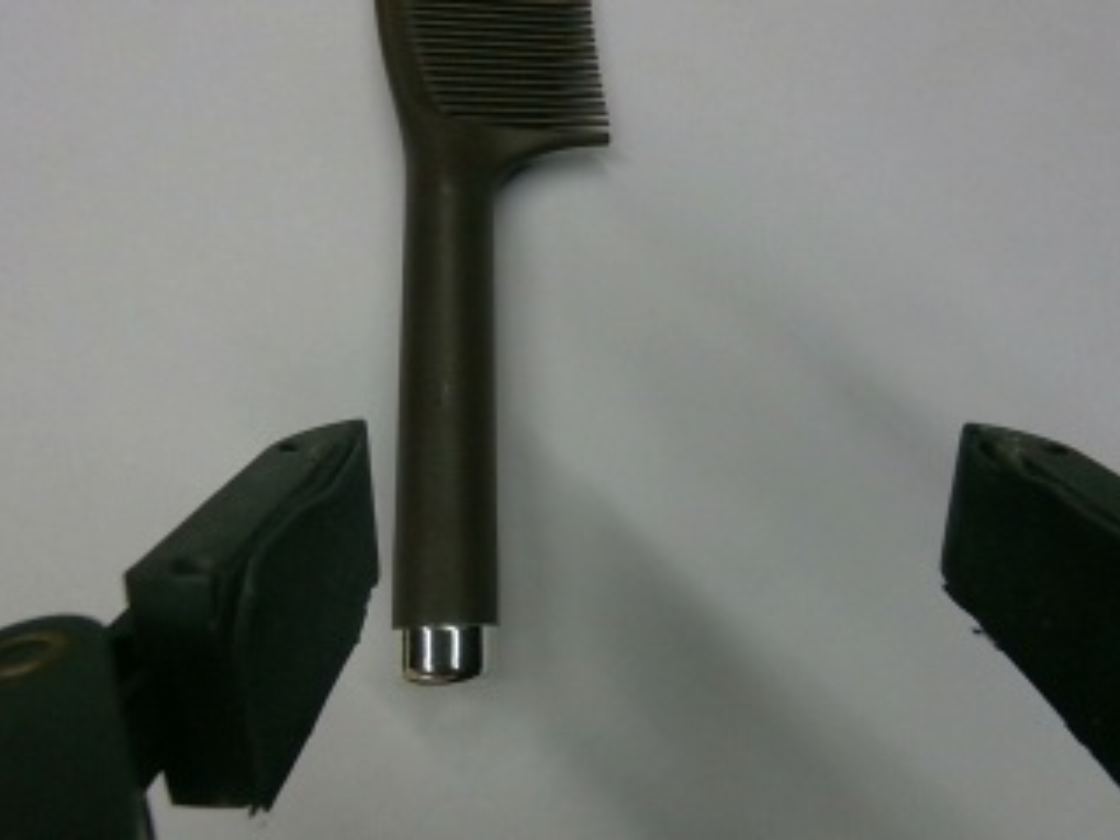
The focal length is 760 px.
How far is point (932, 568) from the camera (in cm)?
15.2
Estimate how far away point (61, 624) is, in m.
0.06
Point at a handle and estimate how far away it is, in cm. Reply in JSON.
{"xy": [446, 411], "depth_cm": 13.7}
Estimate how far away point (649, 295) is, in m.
0.17
